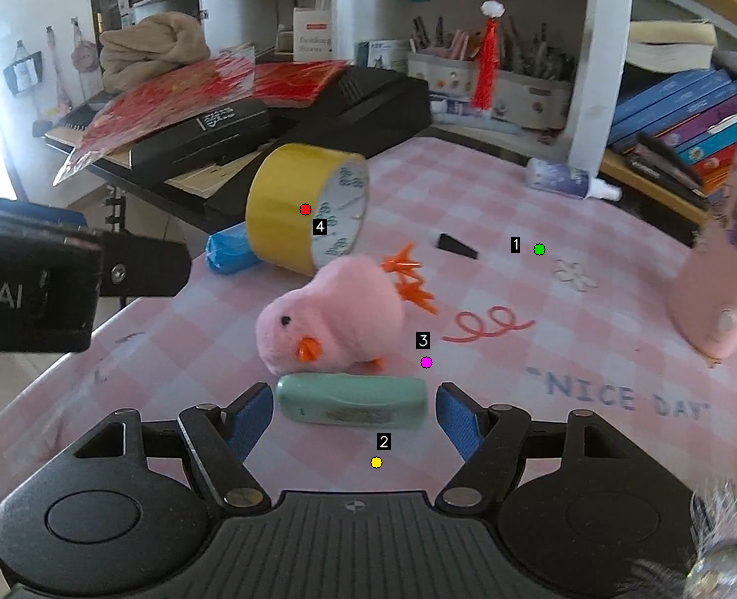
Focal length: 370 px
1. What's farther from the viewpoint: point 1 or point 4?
point 1
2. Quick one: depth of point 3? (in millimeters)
201 millimeters
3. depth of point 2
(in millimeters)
159 millimeters
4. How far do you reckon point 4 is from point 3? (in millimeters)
105 millimeters
